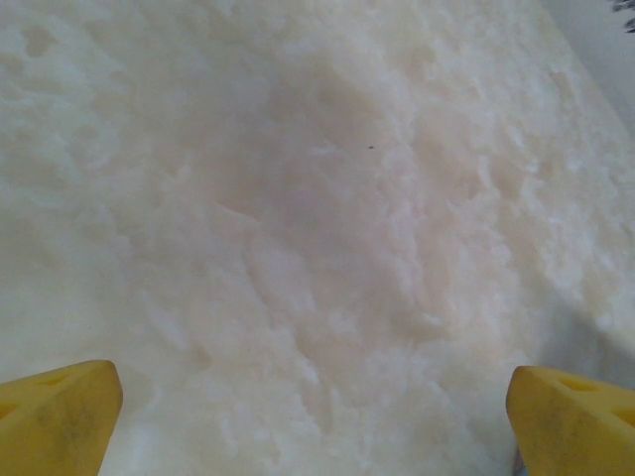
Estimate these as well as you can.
Operator: Of the spot at pixel (x=100, y=416) and the spot at pixel (x=602, y=59), is the latter farther from the camera?
A: No B: Yes
Robot: B: Yes
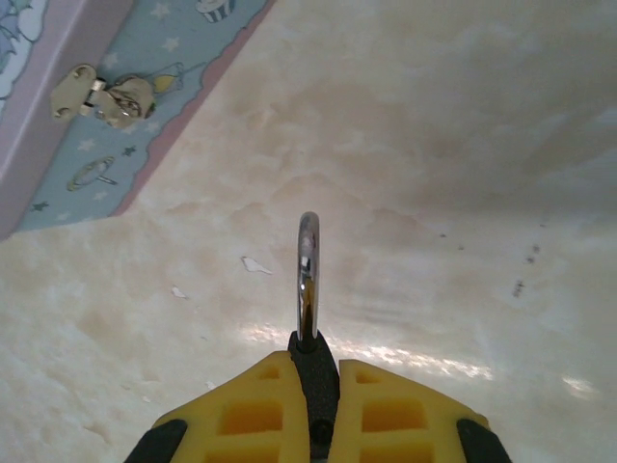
Operator: Of the spot at pixel (x=237, y=228) and the spot at pixel (x=502, y=304), is the latter farther from the camera?
A: Yes B: No
Robot: B: No
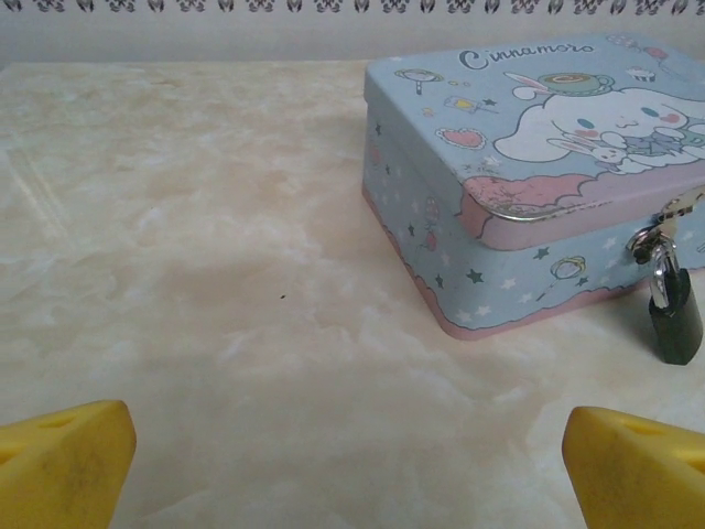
Operator: Of the spot at pixel (x=273, y=438) and the spot at pixel (x=474, y=20), is the latter farther from the camera?
A: No B: Yes
Robot: B: Yes
